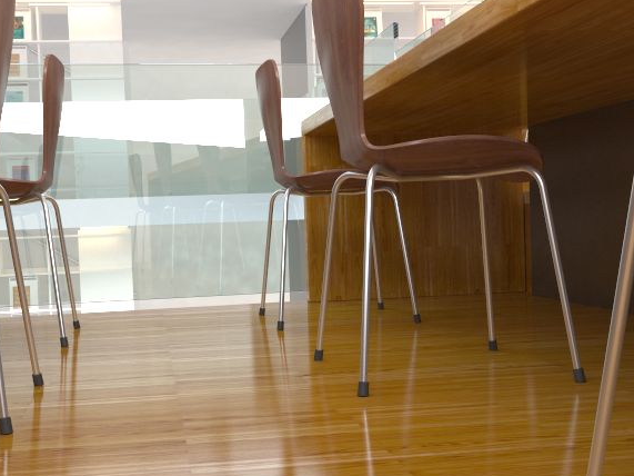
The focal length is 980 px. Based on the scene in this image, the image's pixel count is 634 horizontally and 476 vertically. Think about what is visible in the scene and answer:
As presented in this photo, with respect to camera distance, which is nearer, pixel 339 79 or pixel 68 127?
pixel 339 79

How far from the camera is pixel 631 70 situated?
6.64 ft

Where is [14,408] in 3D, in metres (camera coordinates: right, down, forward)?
(-0.47, 0.27, 1.53)

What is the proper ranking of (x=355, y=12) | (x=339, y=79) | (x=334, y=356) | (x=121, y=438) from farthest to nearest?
(x=334, y=356), (x=339, y=79), (x=355, y=12), (x=121, y=438)

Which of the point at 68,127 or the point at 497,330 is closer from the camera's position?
the point at 497,330

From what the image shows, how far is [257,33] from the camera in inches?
431

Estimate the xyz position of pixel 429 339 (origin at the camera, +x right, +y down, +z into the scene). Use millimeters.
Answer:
(251, 228, 2206)

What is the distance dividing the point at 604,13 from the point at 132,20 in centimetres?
903

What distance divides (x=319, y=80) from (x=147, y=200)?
2.33 ft

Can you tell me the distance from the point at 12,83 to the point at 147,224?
61 centimetres

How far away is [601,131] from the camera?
108 inches

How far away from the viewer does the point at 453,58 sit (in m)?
1.77

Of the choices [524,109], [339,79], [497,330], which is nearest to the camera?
[339,79]

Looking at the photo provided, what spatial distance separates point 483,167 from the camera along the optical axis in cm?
176

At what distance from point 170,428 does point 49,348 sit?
40.4 inches

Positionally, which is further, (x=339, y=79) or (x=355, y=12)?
(x=339, y=79)

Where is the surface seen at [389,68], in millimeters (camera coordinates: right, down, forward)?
(154, -362, 2120)

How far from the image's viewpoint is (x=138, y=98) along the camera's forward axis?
320 centimetres

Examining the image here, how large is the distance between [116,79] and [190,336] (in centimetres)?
112

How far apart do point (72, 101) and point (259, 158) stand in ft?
2.07

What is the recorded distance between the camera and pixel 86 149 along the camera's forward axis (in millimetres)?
3159

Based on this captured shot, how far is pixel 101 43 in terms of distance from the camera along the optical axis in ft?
29.1

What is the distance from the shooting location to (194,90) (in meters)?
3.24
